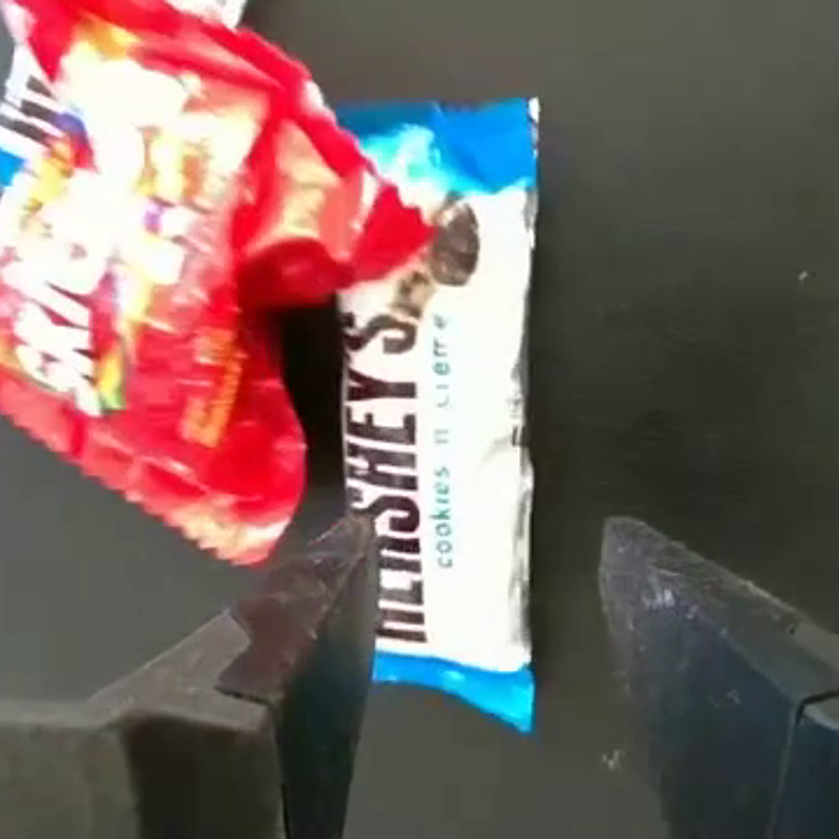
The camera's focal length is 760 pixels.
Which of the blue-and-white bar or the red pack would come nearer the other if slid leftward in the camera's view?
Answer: The blue-and-white bar
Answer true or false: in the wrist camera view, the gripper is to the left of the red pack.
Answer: False
